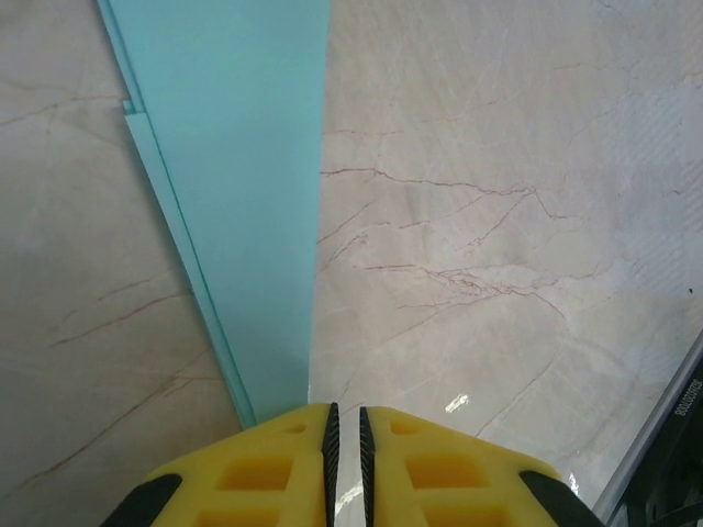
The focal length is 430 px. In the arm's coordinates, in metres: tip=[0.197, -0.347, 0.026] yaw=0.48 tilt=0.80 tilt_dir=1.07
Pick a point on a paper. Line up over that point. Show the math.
Paper: at (242, 198)
Where the gripper would land: (319, 413)
Gap right in the image ~ -0.021 m
Gap up in the image ~ 0.049 m
Image right, in the arm's axes = (cos(yaw), sin(yaw)) = (cos(0.48), sin(0.48)) = (0.887, 0.462)
Image up, in the arm's axes = (-sin(yaw), cos(yaw)) = (-0.462, 0.887)
Move = gap right * image right + gap up * image up = -0.021 * (0.887, 0.462) + 0.049 * (-0.462, 0.887) = (-0.041, 0.034) m
Goal = tip + move = (0.197, -0.347) + (-0.041, 0.034) = (0.156, -0.313) m
Length of the move = sqrt((-0.041)**2 + 0.034**2) = 0.053 m
Lined up already (within 0.02 m)? 0.053 >= 0.02, so no
